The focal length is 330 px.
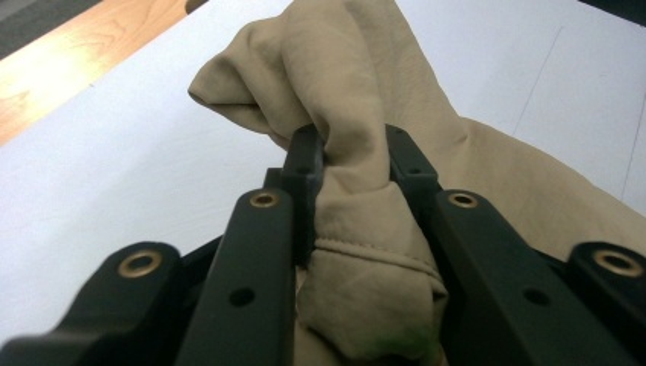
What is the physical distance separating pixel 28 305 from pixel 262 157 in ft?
0.529

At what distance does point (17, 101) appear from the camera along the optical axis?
265 millimetres

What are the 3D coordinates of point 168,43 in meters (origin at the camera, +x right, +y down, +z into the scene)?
(-0.134, -0.122, 0.287)

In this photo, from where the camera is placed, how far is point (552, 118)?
0.286m

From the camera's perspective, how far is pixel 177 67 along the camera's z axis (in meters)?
0.275

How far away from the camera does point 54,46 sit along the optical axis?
0.295 m

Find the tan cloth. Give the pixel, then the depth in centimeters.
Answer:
(358,153), 9.2 centimeters

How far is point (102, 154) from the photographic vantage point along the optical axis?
23.2 centimetres

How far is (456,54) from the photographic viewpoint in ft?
1.029

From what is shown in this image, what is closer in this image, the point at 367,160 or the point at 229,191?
the point at 367,160

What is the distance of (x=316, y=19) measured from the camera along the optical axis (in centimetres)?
10.7

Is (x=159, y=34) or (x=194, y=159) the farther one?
(x=159, y=34)

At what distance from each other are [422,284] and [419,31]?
12.53 inches

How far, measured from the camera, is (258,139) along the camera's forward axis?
0.823 feet

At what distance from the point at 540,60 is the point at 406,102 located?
264 millimetres

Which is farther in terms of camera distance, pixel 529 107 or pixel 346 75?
pixel 529 107

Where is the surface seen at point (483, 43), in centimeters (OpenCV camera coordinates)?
(16.1, -13.8, 32.5)

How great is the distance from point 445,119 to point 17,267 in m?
0.252
